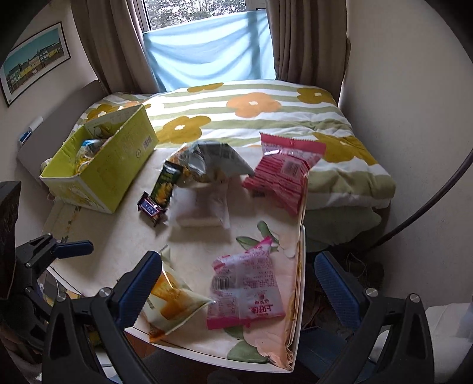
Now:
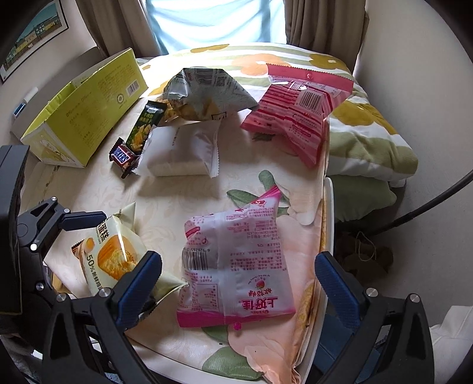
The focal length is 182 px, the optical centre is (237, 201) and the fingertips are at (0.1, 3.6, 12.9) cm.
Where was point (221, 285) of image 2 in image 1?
[238, 298]
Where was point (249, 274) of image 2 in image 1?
[254, 290]
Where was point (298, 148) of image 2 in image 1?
[284, 202]
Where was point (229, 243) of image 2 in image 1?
[242, 272]
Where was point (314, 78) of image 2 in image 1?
[295, 145]
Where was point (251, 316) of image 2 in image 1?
[257, 318]
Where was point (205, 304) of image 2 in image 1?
[227, 312]
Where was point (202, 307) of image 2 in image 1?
[225, 314]
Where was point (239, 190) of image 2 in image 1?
[244, 236]
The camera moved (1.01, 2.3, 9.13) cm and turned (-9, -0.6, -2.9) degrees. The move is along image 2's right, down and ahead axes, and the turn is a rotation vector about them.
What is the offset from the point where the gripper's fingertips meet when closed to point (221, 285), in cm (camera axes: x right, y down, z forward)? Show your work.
Same point in image 1: (238, 298)
Lens distortion: too large to triangulate
Estimated depth ≈ 12.8 cm
Right of the camera ≈ -1.2 cm
Down from the camera ≈ 6.5 cm
Offset = (right, down, depth) − fingertips = (-1.2, 6.5, 12.8) − (0.1, 3.6, 12.9) = (-1.3, 2.9, -0.1) cm
If I closed now, would that point be between the fingertips? no
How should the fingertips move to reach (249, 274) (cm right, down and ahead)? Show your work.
Same point in image 1: (254, 290)
Lens distortion: too large to triangulate
Estimated depth ≈ 13.1 cm
Right of the camera ≈ 0.9 cm
Down from the camera ≈ 5.6 cm
Offset = (right, down, depth) − fingertips = (0.9, 5.6, 13.1) − (0.1, 3.6, 12.9) = (0.8, 2.0, 0.2) cm
If I closed now, would that point be between the fingertips? no
